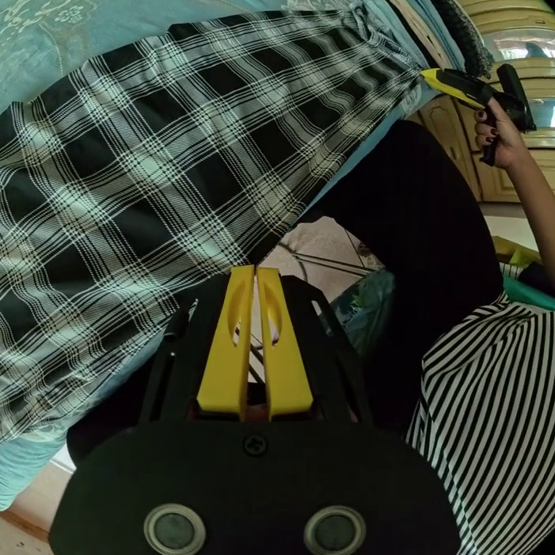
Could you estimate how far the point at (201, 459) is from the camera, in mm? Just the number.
42
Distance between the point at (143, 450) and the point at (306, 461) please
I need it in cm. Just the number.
4.2
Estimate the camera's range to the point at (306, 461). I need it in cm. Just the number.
4.4
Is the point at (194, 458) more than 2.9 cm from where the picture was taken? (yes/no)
Yes.
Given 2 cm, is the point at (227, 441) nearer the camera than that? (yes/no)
No.
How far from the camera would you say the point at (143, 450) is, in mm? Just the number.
40
